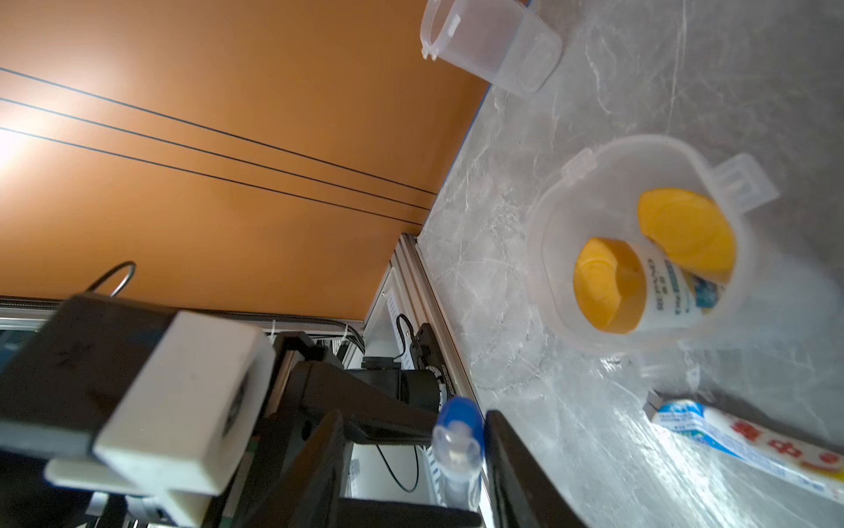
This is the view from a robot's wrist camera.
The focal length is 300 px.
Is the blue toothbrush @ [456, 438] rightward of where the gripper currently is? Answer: yes
